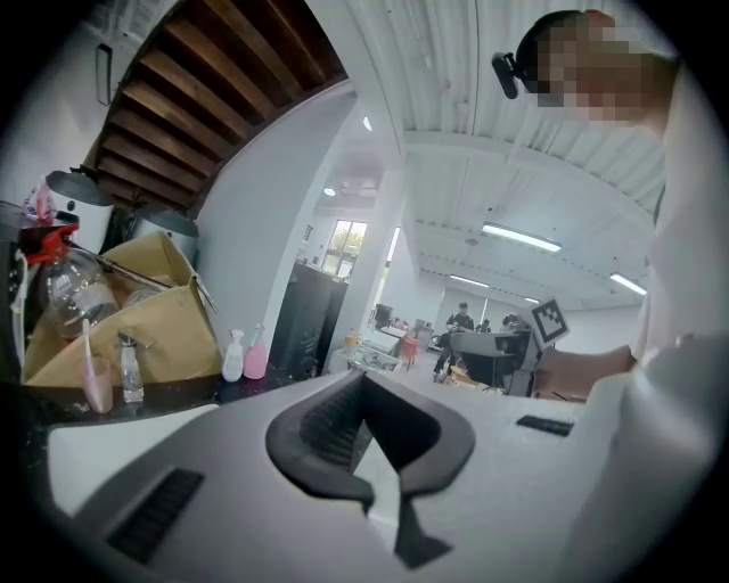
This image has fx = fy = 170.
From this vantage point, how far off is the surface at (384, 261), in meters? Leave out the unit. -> 1.685
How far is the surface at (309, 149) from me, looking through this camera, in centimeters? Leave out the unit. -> 93.4
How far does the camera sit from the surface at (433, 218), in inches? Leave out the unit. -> 117.7
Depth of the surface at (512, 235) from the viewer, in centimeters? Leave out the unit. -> 190.2
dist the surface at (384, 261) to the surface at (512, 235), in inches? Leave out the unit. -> 76.0
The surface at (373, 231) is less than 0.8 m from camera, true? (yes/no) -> No
